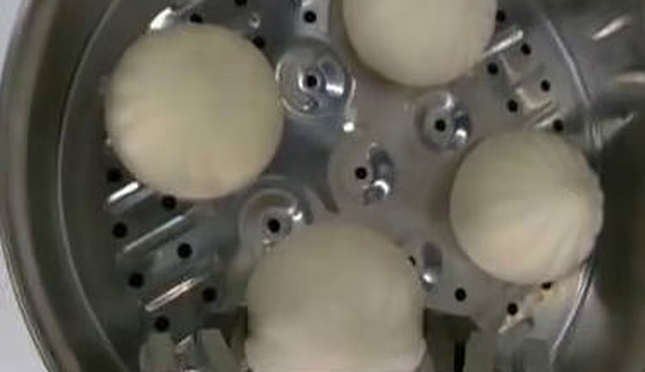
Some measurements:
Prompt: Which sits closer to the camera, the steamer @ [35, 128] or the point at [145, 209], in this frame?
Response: steamer @ [35, 128]

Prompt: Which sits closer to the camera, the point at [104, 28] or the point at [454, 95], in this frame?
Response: point at [104, 28]

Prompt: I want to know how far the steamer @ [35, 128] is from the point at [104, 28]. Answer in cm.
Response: 6.5

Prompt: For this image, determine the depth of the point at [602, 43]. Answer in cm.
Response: 27.8

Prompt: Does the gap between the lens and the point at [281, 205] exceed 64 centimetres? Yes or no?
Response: No

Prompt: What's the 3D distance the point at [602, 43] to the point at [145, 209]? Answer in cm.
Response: 23.4

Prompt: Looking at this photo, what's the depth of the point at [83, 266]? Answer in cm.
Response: 24.5

